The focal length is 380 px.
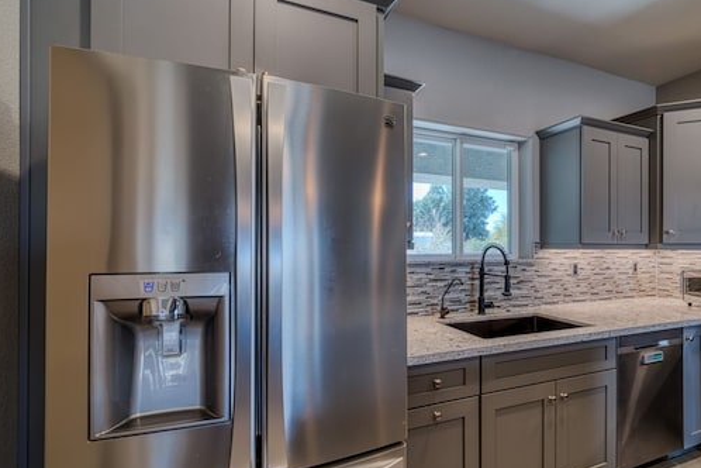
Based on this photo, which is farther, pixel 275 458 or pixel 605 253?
pixel 605 253

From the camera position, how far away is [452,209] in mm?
2490

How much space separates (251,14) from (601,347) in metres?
2.20

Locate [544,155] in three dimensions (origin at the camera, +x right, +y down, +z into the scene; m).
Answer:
(1.42, -0.57, 2.69)

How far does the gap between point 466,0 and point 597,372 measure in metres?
2.14

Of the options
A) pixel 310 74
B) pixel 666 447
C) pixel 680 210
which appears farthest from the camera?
pixel 680 210

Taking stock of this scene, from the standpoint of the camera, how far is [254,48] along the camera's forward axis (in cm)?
130

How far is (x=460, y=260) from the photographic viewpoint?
241 cm

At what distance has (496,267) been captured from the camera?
98.8 inches

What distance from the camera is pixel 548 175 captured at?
8.67 feet

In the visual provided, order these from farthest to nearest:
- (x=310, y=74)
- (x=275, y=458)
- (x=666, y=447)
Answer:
1. (x=666, y=447)
2. (x=310, y=74)
3. (x=275, y=458)

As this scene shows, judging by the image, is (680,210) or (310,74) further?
(680,210)

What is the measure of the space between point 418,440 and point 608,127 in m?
2.38

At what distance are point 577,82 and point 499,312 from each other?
190cm

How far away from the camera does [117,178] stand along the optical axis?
92 centimetres

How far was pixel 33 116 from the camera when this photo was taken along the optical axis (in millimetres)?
1124

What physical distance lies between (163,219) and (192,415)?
0.50m

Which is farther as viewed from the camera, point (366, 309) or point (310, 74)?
point (310, 74)

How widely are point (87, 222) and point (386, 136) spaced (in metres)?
0.81

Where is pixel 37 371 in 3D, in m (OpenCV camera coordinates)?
(-0.85, 0.38, 1.06)

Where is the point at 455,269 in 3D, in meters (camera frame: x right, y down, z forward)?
(0.69, 0.23, 2.40)

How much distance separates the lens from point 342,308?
1085 millimetres

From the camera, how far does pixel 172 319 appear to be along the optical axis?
955mm
